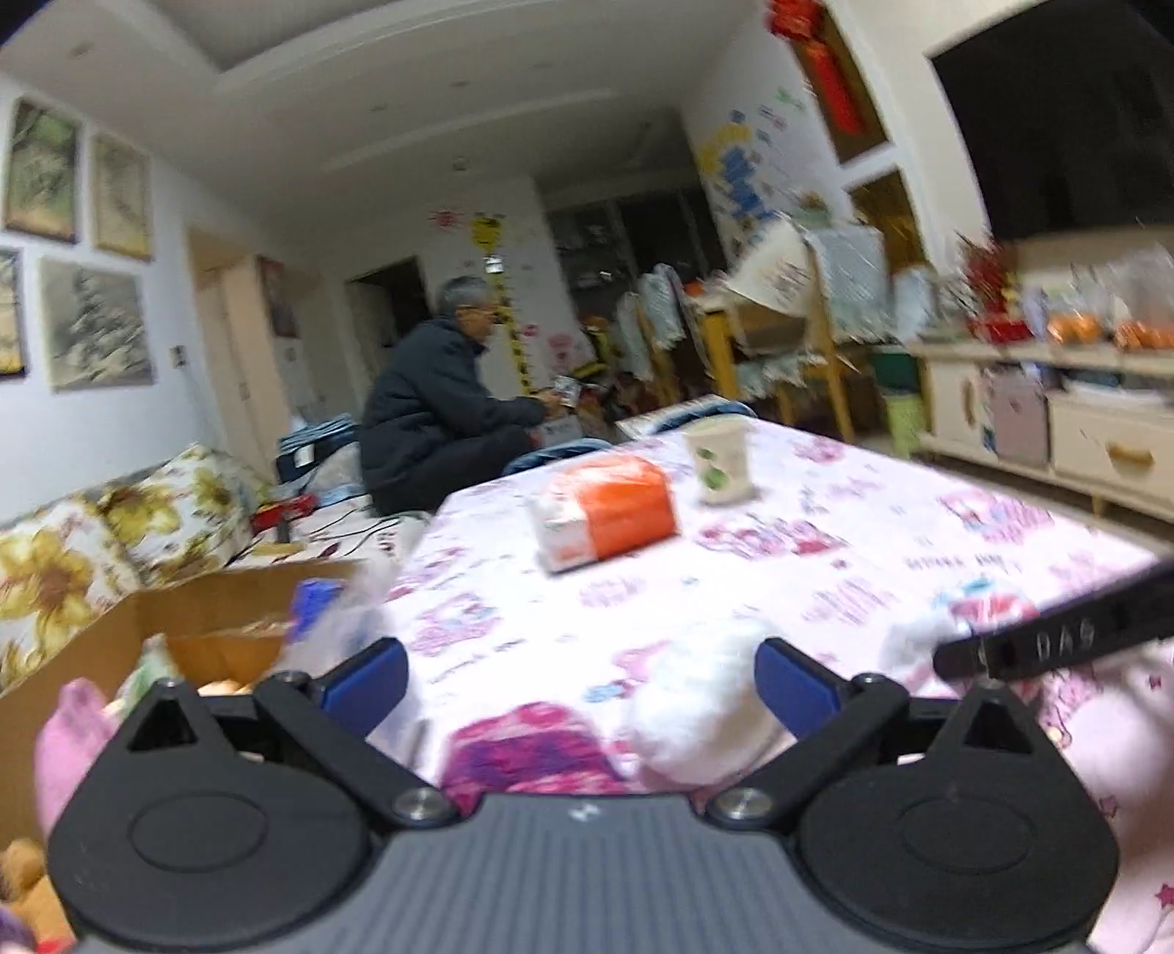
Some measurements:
Q: The length of the paper cup at (715,442) is what? No need to be exact.
A: 81 millimeters.
Q: Find which of the cardboard box at (202,614) and the paper cup at (715,442) lies farther from the camera.
A: The paper cup.
Q: Looking at the paper cup at (715,442), how wide is it? No need to be exact.
A: 52 millimeters.
Q: What's the distance between the paper cup at (715,442) and the cardboard box at (202,614)? No need to be exact.
A: 429 millimeters.
